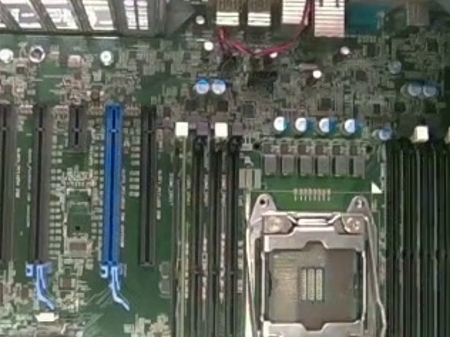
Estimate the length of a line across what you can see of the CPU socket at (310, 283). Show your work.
True size ≈ 7.6 cm
Edges: (248, 283), (378, 283)
Size in the image = 378 − 248 = 130 px
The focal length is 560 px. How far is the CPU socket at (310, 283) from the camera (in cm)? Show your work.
Distance from the camera = focal length × true size / size in the image = 560 × 7.6 / 130 = 32.7 cm
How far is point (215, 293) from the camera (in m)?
0.323
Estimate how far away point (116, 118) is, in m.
0.323
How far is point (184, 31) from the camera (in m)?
0.332
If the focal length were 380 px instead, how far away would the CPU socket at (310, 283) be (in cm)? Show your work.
Distance from the camera = focal length × true size / size in the image = 380 × 7.6 / 130 = 22.2 cm
